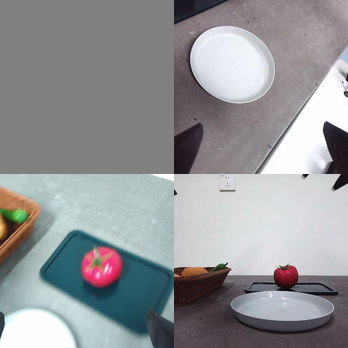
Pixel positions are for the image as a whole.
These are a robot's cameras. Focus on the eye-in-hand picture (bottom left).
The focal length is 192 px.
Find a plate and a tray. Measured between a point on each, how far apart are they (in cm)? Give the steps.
Plate: pixel (37, 344), depth ≈ 36.7 cm
Tray: pixel (139, 293), depth ≈ 39.6 cm
Difference in the image plane ≈ 22.4 cm
Depth difference = 39.6 − 36.7 = 2.9 cm
Total distance = √(difference in the image plane² + depth difference²) = √(22.4² + 2.9²) = 22.6 cm
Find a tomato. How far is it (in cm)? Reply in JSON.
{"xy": [101, 267], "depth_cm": 35.9}
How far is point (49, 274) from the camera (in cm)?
43.3
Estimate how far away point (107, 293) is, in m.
0.40
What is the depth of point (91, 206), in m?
0.52
